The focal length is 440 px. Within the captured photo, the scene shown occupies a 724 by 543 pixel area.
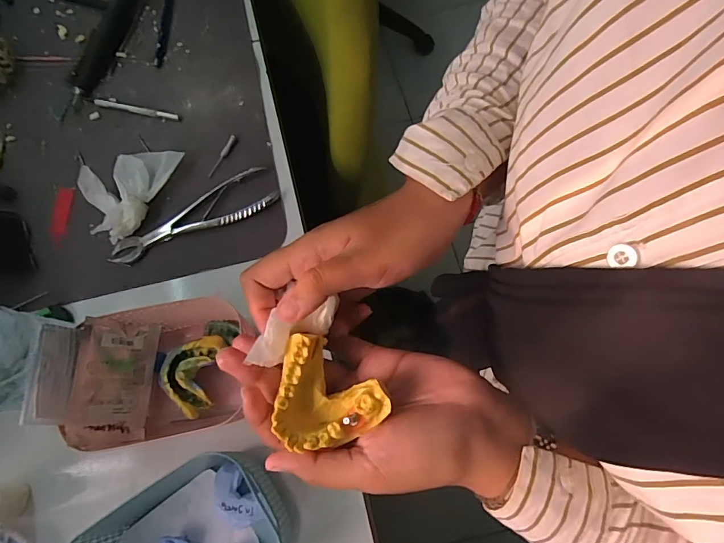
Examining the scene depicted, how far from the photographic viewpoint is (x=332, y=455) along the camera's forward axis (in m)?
0.223

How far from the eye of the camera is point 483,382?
23.9 cm

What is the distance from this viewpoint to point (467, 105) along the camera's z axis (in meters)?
0.265

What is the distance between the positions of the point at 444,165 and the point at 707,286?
13.5 cm

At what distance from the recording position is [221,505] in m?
0.394

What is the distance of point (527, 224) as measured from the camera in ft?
0.756

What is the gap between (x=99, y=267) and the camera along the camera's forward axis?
500mm

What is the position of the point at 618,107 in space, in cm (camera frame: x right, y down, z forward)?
(10.5, -6.7, 18.1)

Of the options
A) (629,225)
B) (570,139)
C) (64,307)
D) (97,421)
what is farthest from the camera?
(64,307)

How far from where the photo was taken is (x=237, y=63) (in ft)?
1.894

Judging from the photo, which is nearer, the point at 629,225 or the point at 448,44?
the point at 629,225

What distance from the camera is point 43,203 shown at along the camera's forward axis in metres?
0.526

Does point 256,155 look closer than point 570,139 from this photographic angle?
No

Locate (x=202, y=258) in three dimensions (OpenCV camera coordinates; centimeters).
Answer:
(-17.9, -1.5, 49.8)

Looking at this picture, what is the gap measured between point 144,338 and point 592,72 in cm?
42.5

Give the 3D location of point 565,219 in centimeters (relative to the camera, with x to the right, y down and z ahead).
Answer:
(9.4, -2.4, 20.4)

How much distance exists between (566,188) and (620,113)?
0.121 feet

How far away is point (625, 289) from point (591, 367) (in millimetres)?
35

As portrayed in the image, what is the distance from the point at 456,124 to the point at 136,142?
0.443m

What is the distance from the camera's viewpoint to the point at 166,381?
42.2 cm

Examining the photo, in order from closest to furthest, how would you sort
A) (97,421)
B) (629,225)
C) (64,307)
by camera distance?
(629,225), (97,421), (64,307)

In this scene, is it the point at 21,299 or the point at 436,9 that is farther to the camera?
the point at 436,9

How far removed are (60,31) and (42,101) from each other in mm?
117
